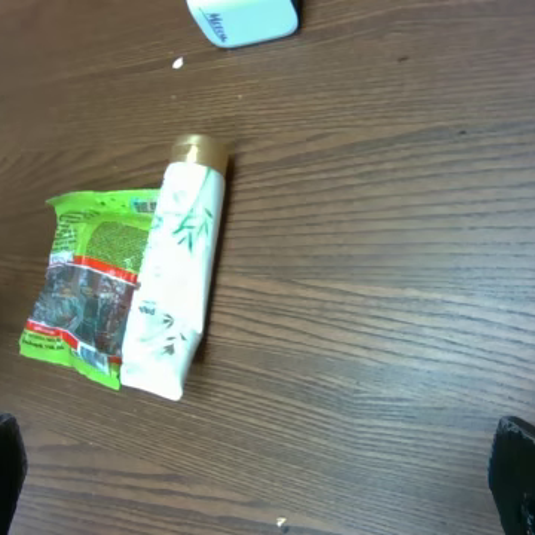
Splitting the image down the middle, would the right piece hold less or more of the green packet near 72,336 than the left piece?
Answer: less
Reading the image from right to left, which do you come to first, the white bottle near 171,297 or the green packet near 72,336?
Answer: the white bottle
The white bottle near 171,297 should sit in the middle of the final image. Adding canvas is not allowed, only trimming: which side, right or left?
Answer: right
